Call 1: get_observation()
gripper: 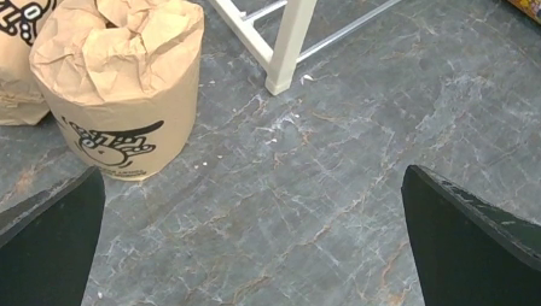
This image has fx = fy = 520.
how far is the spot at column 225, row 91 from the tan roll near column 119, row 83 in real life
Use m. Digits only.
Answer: 0.155
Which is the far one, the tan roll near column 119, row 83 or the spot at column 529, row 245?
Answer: tan roll near column 119, row 83
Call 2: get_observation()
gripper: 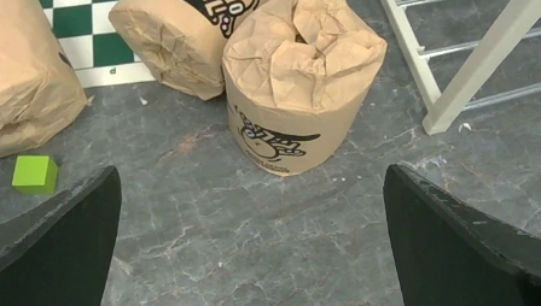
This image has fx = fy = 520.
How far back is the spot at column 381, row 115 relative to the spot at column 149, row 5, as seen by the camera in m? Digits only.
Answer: 0.091
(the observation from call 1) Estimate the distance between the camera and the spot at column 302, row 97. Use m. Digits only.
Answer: 0.455
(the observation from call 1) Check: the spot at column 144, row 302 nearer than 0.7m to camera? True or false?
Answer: true
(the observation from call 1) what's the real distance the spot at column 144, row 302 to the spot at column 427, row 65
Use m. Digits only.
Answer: 0.325
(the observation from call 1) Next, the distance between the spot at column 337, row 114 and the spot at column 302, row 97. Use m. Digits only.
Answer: 0.034
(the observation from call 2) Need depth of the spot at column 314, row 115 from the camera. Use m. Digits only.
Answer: 0.340
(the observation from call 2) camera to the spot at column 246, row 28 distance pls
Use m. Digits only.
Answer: 0.354
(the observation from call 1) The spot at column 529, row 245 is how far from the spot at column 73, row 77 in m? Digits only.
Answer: 0.266
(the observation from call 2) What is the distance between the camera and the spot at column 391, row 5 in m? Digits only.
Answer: 0.473
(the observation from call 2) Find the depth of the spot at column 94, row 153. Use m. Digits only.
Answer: 0.435
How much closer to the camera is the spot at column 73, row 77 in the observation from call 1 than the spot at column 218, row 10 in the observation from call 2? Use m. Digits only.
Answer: 0.083
